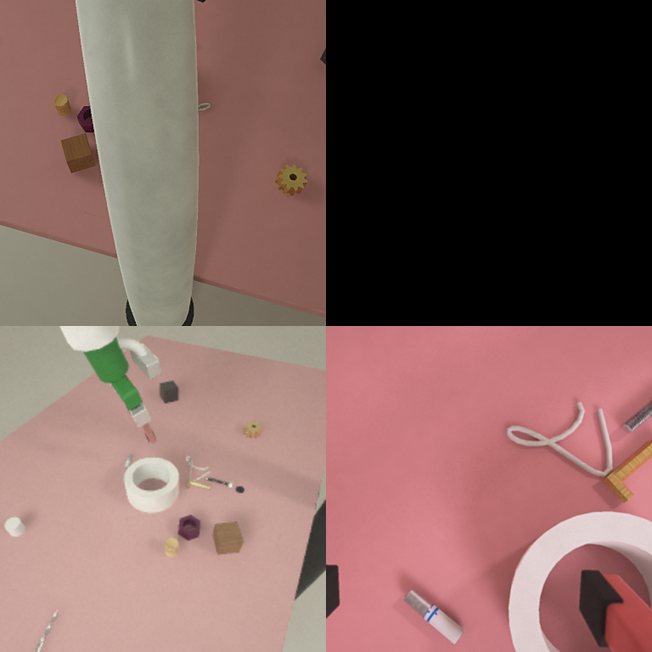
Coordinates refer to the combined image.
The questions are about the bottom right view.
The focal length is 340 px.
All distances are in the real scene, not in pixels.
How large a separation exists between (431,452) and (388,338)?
105 millimetres

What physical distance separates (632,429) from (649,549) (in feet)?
0.305

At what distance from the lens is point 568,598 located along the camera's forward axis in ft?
0.731

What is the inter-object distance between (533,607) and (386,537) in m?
0.119

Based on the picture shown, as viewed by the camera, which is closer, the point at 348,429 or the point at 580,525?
the point at 580,525

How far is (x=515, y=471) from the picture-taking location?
0.796 feet

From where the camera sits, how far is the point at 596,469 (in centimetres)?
23.8

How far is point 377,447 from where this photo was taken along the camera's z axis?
0.835 feet

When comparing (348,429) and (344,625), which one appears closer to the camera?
(344,625)

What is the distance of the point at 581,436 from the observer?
0.799 ft

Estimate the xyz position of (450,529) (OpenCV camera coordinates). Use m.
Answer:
(-0.027, 0.029, 0.238)

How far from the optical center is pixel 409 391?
0.261 m

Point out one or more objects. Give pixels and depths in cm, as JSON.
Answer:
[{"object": "hex key", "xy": [632, 466], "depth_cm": 22.8}, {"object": "battery", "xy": [433, 615], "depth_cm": 21.7}]

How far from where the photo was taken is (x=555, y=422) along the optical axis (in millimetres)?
247

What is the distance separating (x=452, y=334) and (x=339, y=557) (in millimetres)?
191

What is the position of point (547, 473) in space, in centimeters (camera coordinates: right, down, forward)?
(4.2, -1.1, 24.0)

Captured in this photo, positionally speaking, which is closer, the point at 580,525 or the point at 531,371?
the point at 580,525

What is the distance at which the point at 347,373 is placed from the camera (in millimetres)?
269
